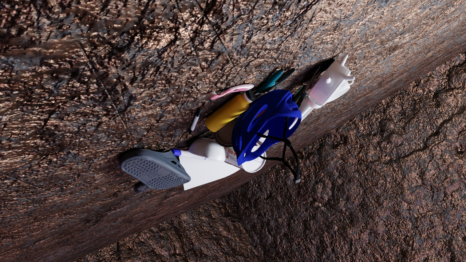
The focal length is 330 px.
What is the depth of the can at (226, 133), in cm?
95.0
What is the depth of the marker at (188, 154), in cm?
102.3
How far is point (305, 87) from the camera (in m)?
0.995
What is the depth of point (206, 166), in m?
1.143
